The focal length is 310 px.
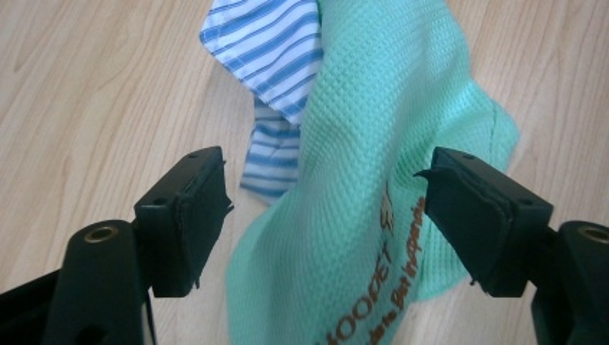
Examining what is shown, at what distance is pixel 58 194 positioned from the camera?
175 millimetres

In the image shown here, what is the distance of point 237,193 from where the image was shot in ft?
0.529

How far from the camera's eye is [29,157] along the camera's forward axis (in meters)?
0.181

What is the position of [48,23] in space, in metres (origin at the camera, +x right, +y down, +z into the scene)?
(-0.163, -0.095, 0.197)

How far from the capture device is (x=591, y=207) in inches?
5.50

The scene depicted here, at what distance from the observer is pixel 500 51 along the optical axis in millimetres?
157

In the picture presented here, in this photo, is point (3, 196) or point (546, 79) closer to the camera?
point (546, 79)

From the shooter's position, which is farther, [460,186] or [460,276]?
[460,276]

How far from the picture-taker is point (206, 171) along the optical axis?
89 millimetres

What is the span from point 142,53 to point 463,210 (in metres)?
0.189

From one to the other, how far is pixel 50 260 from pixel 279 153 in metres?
0.140

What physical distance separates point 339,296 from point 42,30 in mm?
241

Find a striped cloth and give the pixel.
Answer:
(269, 43)

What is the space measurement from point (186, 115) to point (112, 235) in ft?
0.383

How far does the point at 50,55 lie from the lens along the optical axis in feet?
0.630

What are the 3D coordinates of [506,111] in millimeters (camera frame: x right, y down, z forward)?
(99, -30, 151)

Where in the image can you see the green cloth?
(372, 178)

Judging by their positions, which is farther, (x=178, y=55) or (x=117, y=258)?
(x=178, y=55)

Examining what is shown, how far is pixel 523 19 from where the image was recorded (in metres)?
0.159
